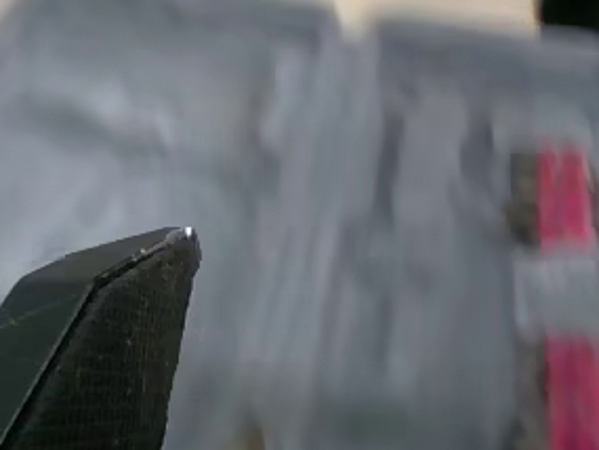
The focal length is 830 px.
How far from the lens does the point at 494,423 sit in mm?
215

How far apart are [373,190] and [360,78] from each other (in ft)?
0.17

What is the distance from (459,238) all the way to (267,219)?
5.9 centimetres

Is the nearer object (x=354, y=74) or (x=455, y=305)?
(x=455, y=305)

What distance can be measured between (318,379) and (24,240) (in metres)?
0.10

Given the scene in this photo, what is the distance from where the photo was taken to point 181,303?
0.329ft

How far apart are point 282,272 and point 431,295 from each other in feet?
0.14

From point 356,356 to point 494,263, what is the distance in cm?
5.7

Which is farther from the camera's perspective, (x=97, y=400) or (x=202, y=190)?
(x=202, y=190)

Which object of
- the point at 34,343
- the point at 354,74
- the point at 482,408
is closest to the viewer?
the point at 34,343

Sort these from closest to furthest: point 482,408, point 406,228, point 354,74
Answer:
point 482,408 < point 406,228 < point 354,74

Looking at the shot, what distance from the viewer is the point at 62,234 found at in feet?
0.82

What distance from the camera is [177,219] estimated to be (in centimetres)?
25.8

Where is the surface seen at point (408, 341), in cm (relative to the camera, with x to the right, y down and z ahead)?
(3.0, 3.2, 22.9)

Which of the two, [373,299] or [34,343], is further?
[373,299]

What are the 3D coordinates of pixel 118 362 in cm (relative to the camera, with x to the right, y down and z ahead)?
(-1.6, 1.3, 8.0)

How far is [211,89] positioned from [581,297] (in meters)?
0.15

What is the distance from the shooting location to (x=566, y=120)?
0.951 feet

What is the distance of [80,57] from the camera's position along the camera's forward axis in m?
0.31

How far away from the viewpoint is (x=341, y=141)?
270 mm

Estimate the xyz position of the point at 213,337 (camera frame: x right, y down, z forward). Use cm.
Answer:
(-2.2, 3.0, 22.8)

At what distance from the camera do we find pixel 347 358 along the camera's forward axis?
22.2 centimetres

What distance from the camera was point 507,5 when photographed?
358 millimetres
